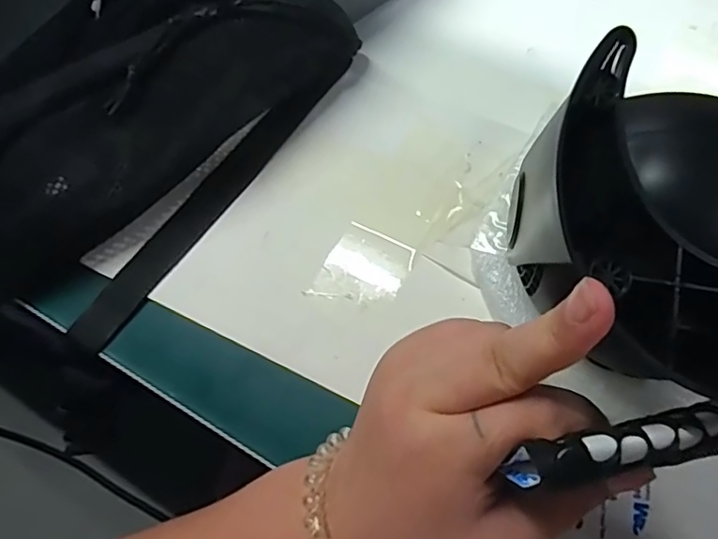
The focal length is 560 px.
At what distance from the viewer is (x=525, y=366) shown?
0.162 meters

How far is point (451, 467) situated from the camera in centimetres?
17.1

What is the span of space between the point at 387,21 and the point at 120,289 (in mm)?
237

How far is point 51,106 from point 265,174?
0.118 meters

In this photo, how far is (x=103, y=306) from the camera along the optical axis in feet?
1.083

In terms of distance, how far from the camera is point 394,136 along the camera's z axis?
334 mm

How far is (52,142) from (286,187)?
0.126 meters

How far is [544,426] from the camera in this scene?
163 millimetres

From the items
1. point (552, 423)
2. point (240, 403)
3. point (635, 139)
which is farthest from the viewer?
point (240, 403)

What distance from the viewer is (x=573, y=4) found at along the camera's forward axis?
0.340 meters

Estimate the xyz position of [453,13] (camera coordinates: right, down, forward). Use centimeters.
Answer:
(6.5, -17.6, 35.9)

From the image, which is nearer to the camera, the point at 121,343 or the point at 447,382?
the point at 447,382

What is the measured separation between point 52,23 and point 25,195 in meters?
0.136

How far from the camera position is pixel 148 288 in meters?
0.328

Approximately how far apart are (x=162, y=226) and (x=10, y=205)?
7.4 cm

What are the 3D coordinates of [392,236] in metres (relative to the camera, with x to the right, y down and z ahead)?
(0.020, -0.019, 0.311)

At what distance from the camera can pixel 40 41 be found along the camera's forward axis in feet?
1.227

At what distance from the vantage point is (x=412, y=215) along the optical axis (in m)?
0.312

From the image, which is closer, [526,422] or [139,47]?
[526,422]

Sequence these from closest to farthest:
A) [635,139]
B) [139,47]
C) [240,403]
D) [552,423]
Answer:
[552,423] < [635,139] < [240,403] < [139,47]

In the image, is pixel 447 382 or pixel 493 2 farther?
pixel 493 2

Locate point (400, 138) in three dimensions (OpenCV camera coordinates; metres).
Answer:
(0.026, -0.081, 0.332)
